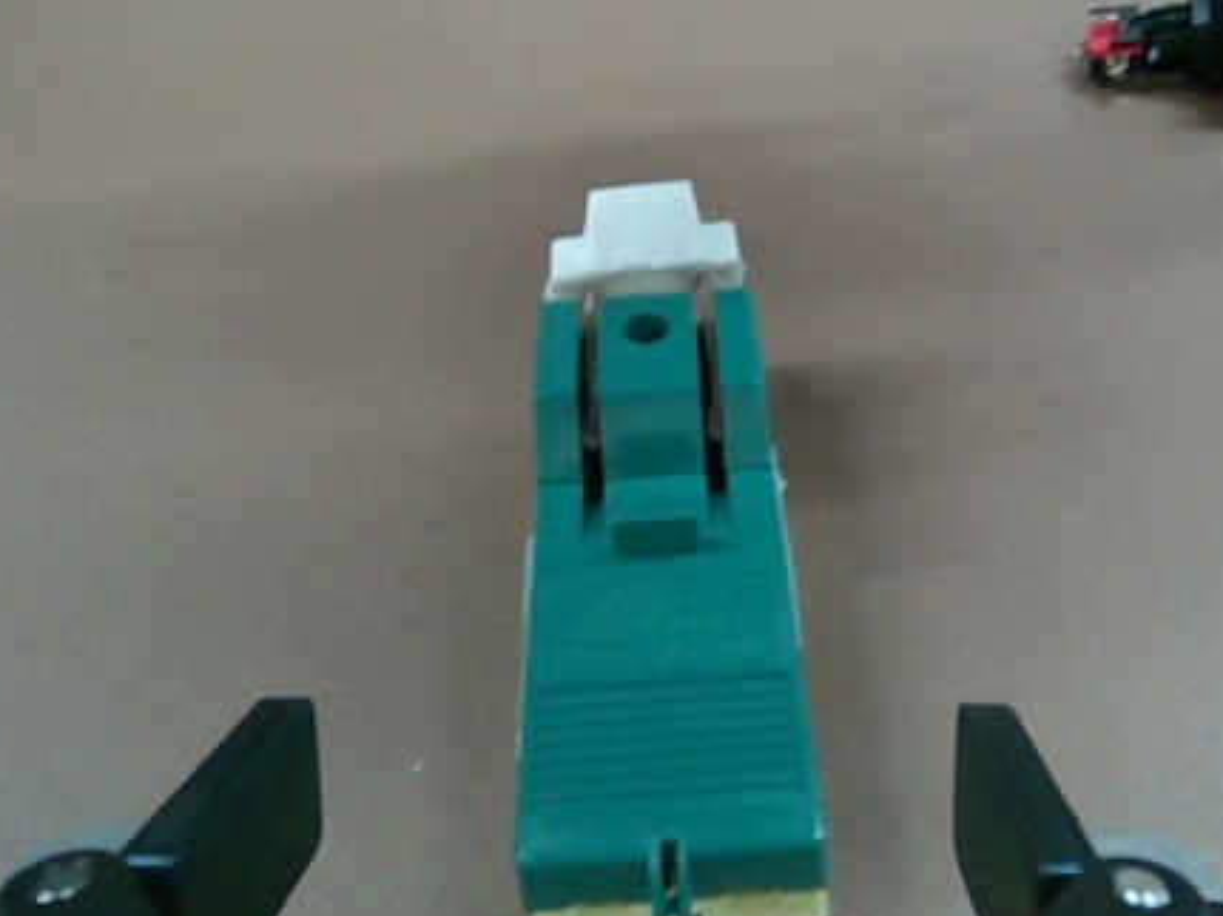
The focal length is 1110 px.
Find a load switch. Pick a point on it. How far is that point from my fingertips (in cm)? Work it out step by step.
Where the fingertips would meet: at (636, 767), depth ≈ 16.4 cm
Load switch: at (655, 621), depth ≈ 17.5 cm
Forward = object depth − fingertip depth = 17.5 − 16.4 = 1.1 cm
Right of the fingertips ≈ 0.2 cm
Down from the fingertips ≈ -1.9 cm
Total distance = √(forward² + right² + down²) = √(1.1² + 0.2² + (-1.9)²) = 2.2 cm
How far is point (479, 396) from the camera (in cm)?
26.1
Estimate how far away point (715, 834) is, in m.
0.15
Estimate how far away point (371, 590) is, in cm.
22.0
